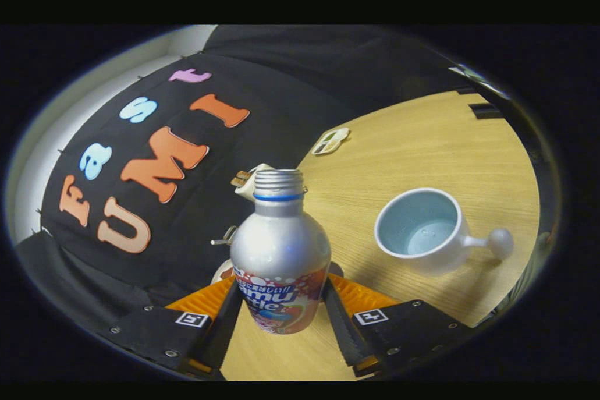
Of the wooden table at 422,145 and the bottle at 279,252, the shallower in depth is the bottle.
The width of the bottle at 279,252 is 2.2 inches.
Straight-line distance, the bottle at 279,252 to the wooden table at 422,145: 10.8 inches.
